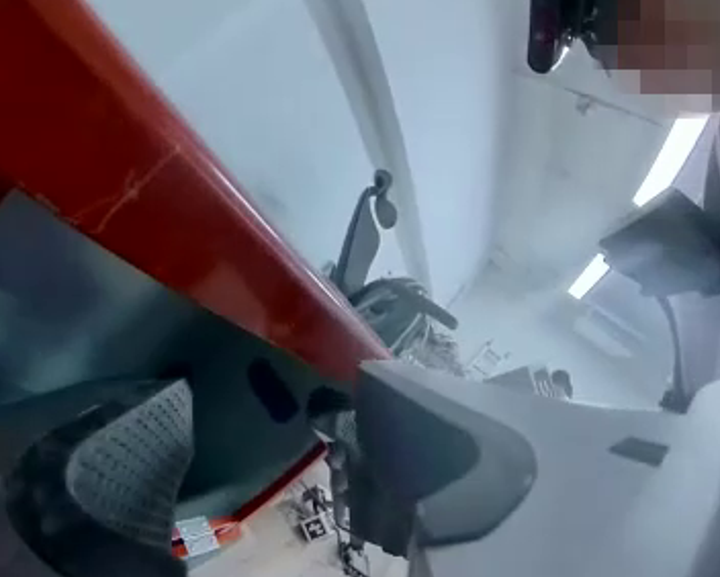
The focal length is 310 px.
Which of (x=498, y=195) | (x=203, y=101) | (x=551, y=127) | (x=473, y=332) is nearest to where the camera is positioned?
(x=203, y=101)

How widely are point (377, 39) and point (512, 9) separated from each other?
1726 mm

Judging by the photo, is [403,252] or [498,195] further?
[498,195]

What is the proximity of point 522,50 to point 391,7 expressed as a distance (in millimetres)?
1828

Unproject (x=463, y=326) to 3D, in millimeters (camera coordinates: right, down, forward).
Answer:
(1846, 701, 5783)

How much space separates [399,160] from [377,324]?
1219mm

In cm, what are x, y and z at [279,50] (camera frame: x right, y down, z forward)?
(-26.9, -91.2, 93.3)

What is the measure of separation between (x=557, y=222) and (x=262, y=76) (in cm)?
419.3

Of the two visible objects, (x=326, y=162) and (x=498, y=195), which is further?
(x=498, y=195)

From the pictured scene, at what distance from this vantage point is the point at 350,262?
3.920 feet

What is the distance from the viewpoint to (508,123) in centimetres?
286.1

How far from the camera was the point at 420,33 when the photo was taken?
1248 mm

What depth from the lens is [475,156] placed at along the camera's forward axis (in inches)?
103.09

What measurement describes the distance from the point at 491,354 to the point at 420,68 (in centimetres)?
507.6

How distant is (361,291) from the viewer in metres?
1.187

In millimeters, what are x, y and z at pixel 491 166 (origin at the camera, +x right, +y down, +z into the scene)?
(1438, -1204, 3115)

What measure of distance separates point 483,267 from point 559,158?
3112 millimetres

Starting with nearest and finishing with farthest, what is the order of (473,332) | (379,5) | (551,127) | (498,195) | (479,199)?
(379,5) < (551,127) < (479,199) < (498,195) < (473,332)

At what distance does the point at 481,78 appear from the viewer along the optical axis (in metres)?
1.968

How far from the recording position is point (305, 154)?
1.374 metres

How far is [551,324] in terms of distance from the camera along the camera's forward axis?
5461 mm

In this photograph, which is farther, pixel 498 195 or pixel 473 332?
pixel 473 332

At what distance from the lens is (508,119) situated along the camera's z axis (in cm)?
279.6
